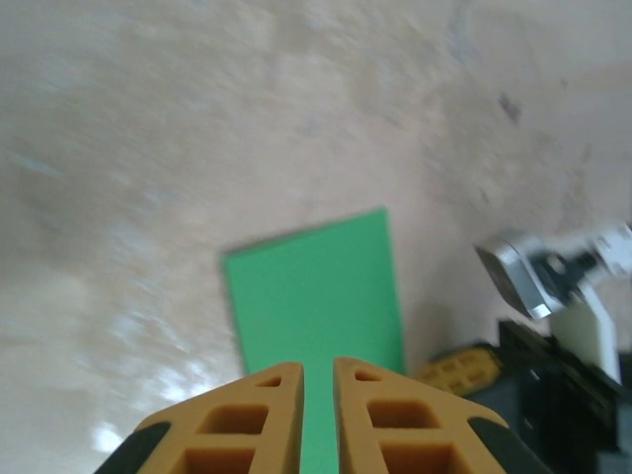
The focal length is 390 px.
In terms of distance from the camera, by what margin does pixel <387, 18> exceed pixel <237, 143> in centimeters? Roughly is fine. 5
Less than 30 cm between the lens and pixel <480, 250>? Yes.
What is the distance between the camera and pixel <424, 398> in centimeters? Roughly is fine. 7
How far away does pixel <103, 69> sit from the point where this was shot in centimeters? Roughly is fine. 12
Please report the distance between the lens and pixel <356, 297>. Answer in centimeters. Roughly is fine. 20
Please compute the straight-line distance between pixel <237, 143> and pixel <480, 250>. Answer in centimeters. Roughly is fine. 15
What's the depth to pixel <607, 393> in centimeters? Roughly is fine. 17
